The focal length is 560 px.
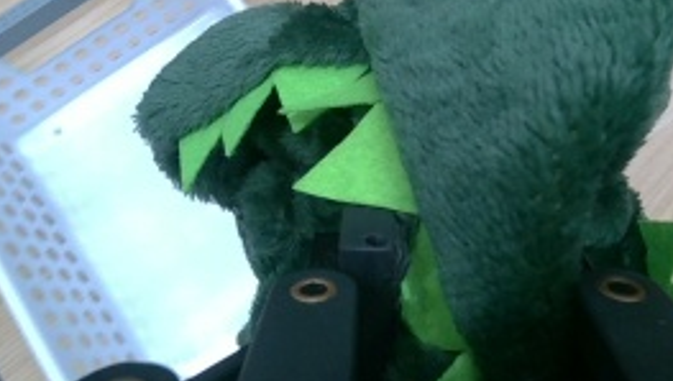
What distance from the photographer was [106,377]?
6.5 centimetres

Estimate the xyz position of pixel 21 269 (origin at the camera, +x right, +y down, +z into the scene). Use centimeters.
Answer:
(-15.2, 3.8, 28.1)

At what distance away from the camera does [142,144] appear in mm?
358

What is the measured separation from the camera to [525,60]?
68 millimetres

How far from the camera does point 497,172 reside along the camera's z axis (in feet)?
0.228

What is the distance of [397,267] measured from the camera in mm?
81

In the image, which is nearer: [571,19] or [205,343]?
[571,19]

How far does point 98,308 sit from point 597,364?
30.5 centimetres

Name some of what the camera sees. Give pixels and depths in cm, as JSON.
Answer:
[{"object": "basket", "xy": [1, 157], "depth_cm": 34.0}]

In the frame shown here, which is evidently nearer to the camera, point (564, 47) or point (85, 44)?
point (564, 47)

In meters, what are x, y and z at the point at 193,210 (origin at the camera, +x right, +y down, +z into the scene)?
(-0.086, 0.012, 0.344)

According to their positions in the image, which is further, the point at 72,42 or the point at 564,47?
the point at 72,42

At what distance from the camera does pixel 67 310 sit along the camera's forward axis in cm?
29.2

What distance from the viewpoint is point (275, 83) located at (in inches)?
3.85

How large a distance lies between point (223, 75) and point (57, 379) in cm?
21.0

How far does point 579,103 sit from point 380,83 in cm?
3.0

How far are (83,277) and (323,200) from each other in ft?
0.902

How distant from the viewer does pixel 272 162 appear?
107 millimetres
